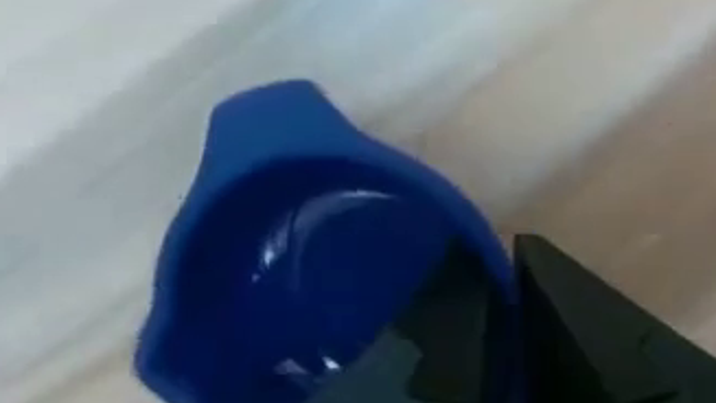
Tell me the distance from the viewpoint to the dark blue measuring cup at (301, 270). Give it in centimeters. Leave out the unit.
12.1
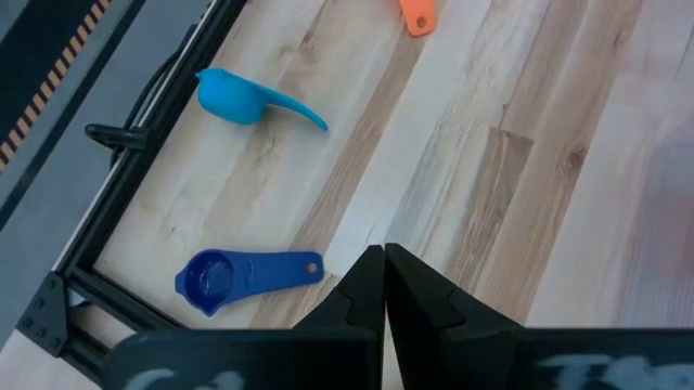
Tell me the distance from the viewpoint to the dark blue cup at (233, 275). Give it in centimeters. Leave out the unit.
31.5
